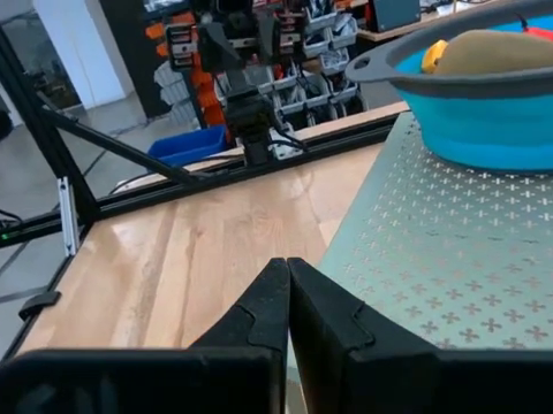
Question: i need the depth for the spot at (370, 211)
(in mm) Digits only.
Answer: 265

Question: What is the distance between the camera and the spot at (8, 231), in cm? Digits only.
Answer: 74.1

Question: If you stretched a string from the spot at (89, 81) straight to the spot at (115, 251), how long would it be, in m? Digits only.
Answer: 5.097

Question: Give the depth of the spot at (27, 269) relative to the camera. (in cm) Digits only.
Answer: 233.8

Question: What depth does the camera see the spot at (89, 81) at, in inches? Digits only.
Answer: 189.6

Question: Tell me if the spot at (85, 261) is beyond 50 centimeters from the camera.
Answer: Yep.

